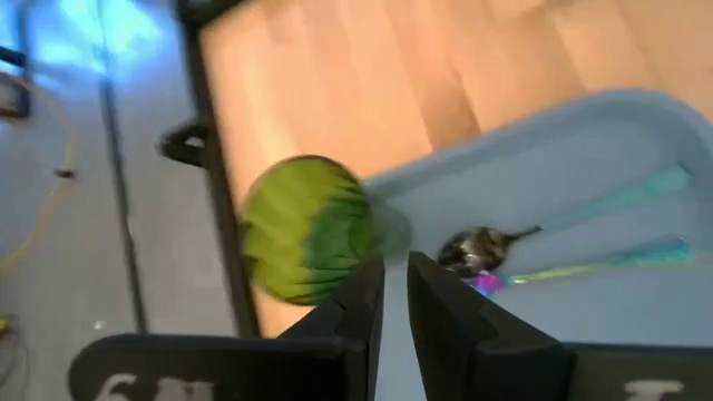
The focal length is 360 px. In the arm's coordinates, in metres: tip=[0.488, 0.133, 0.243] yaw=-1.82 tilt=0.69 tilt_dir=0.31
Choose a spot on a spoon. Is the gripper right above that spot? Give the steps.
Spoon: pixel (474, 252)
Spot straight below the gripper: (482, 279)
Offset right in the picture: about -0.004 m
Offset up in the picture: about 0.026 m
Picture right, in the arm's axes = (cos(yaw), sin(yaw)) = (cos(-1.82), sin(-1.82)) = (-0.247, -0.969)
Picture up, in the arm's axes = (-sin(yaw), cos(yaw)) = (0.969, -0.247)
Move = offset right * picture right + offset up * picture up = -0.004 * (-0.247, -0.969) + 0.026 * (0.969, -0.247) = (0.026, -0.003) m
New position = tip + move = (0.488, 0.133) + (0.026, -0.003) = (0.514, 0.130) m
Distance to move = sqrt(0.026^2 + (-0.003)^2) = 0.026 m
Lined up (within 0.02 m)? 0.026 >= 0.02, so no
